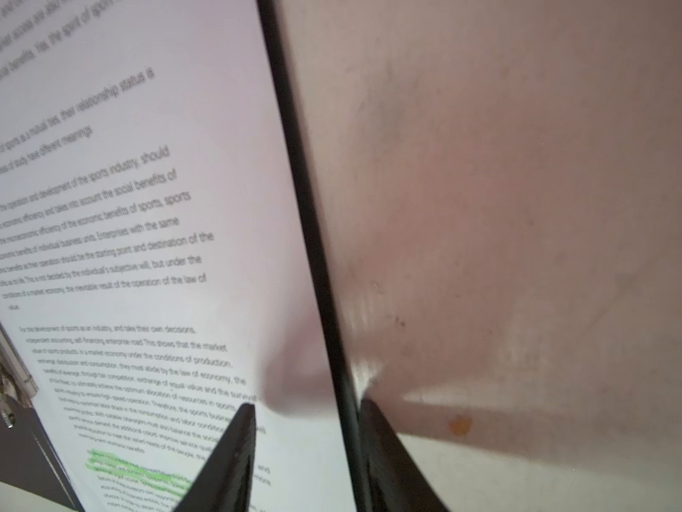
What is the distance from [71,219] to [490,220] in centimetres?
14.2

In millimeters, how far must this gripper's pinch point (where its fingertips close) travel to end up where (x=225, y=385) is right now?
38

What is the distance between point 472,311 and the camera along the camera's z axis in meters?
0.081

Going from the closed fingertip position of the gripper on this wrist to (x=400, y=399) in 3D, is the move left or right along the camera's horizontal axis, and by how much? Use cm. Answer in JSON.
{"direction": "right", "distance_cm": 3.2}

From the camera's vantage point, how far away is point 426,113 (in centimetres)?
6.7

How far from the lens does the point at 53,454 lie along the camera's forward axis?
182 mm

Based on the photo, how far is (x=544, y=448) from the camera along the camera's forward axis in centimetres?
8.9

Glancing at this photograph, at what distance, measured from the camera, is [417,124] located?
0.068 m

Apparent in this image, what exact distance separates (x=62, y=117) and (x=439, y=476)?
0.170 meters

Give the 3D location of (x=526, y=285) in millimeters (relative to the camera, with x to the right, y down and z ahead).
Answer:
(44, 7, 75)

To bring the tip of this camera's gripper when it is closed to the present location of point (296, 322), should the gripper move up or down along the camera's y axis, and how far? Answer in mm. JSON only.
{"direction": "up", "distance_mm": 30}

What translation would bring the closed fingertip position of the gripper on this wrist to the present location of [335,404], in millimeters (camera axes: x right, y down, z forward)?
(11, -2, 8)

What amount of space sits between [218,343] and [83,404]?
0.391 feet

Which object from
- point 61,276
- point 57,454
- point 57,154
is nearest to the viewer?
point 57,154

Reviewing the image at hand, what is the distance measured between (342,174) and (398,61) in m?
0.026

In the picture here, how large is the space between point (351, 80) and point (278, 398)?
10.1 centimetres

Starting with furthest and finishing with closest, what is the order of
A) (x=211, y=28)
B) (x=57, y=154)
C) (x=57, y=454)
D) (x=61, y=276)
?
(x=57, y=454), (x=61, y=276), (x=57, y=154), (x=211, y=28)

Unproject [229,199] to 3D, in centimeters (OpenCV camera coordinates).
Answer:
(-3.4, -1.6, 8.2)

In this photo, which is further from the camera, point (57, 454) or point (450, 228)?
point (57, 454)

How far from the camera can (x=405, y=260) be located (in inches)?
3.14

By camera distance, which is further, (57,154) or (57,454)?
(57,454)

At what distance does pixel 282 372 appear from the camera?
10.2 cm

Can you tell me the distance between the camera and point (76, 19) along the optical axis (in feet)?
0.242

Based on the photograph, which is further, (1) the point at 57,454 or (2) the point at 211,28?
(1) the point at 57,454

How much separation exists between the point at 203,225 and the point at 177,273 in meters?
0.022

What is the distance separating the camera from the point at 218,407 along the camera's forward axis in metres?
0.117

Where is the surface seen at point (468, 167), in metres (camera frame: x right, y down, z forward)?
(0.028, -0.019, 0.069)
